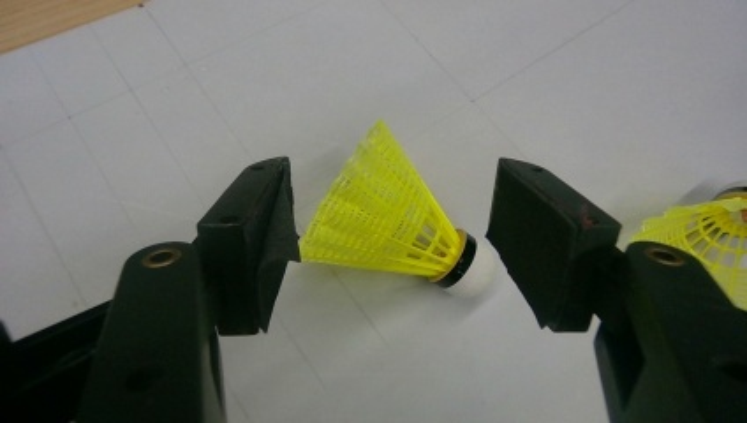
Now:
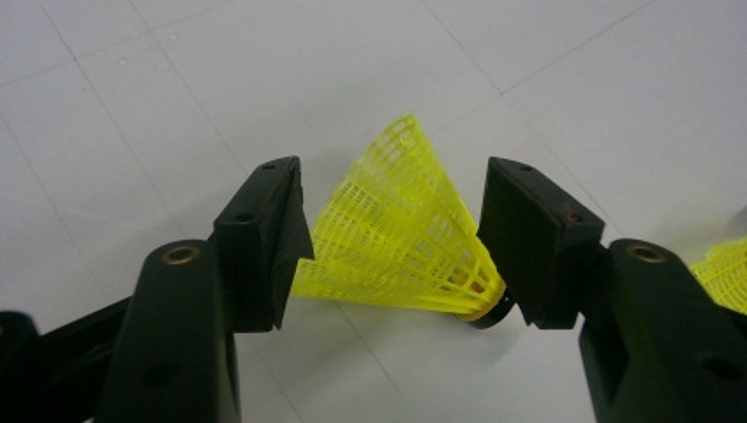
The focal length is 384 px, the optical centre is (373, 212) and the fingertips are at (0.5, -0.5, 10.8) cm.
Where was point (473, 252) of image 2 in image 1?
[432, 223]
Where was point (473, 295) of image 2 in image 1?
[437, 259]
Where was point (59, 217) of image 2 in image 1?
[122, 209]
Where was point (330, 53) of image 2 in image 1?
[328, 75]
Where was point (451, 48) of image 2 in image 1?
[430, 65]
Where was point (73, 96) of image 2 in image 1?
[130, 118]
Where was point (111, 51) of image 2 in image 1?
[157, 82]
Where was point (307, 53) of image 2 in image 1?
[309, 76]
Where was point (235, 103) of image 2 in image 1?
[252, 118]
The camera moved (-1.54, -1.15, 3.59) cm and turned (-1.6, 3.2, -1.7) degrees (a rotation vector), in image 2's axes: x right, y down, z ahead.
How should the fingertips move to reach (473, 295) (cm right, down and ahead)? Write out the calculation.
Same point in image 1: (437, 259)
Lens distortion: small
Without the rotation = (437, 259) rotated by (1.6, -3.2, 1.7) degrees = (414, 249)
Disparity in x = 414 - 473 = -59 px
Pixels from centre = 414 - 373 = 41 px
Depth = (focal length * move right - pixels from centre * move ahead) / disparity = (384 * (-1.54) - 41 * 3.59) / (-59) = (-591.36 - 147.19) / (-59) = -738.55 / (-59) = 12.5 cm
Right of the camera = (x - centre x) * depth / focal length = (473 - 373) * 12.5 / 384 = 3.3 cm
Down from the camera = (y - centre y) * depth / focal length = (295 - 212) * 12.5 / 384 = 2.7 cm
From the fingertips = (right, down, depth) - fingertips = (3.3, 2.7, 12.5) - (0.5, -0.5, 10.8) = (2.8, 3.2, 1.7) cm
Between the fingers? no
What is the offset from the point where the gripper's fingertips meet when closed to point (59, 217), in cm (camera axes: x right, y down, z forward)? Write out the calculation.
Same point in image 1: (122, 209)
Lens distortion: small
Without the rotation = (122, 209) rotated by (1.6, -3.2, 1.7) degrees = (90, 190)
Disparity in x = 90 - 59 = 31 px
Pixels from centre = 90 - 373 = -283 px
Depth = (focal length * move right - pixels from centre * move ahead) / disparity = (384 * (-1.54) - (-283) * 3.59) / 31 = (-591.36 - (-1015.97)) / 31 = 424.61 / 31 = 13.7 cm
Right of the camera ~ -11.4 cm
Down from the camera ~ 0.2 cm
From the fingertips = (right, down, depth) - fingertips = (-11.4, 0.2, 13.7) - (0.5, -0.5, 10.8) = (-11.9, 0.7, 2.9) cm
Between the fingers? no
